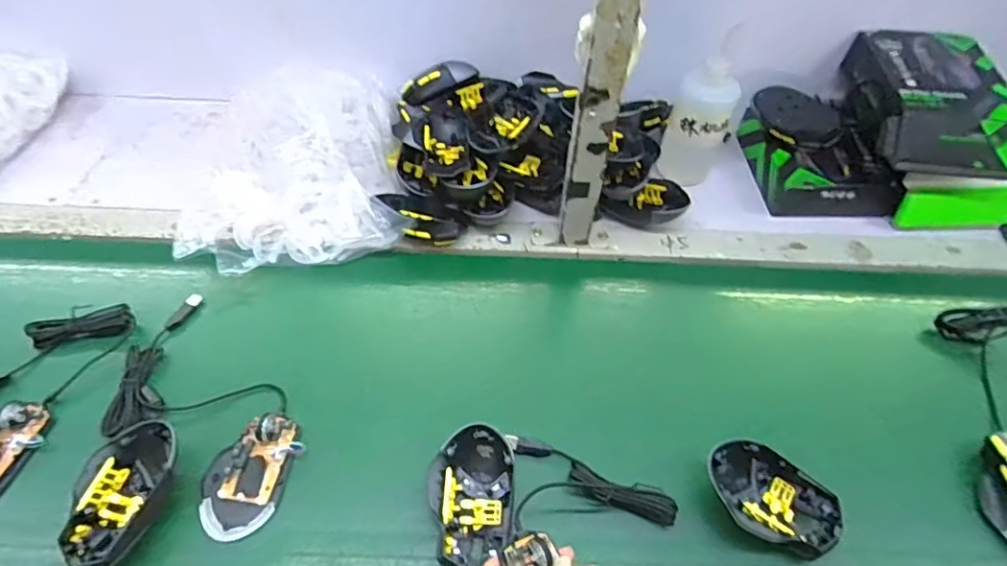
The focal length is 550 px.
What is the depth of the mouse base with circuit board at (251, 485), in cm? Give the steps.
Opposite edges: (280, 412), (216, 541)
True span ≈ 13.1 cm
Span in pixels = √((280 - 216)² + (541 - 412)²) = 144 px
Distance from the camera = focal length · true span / span in pixels = 550 · 13.1 / 144 = 50.0 cm
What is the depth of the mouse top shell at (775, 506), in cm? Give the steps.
Opposite edges: (709, 454), (836, 544)
True span ≈ 14.2 cm
Span in pixels = √((836 - 709)² + (544 - 454)²) = 156 px
Distance from the camera = focal length · true span / span in pixels = 550 · 14.2 / 156 = 50.1 cm
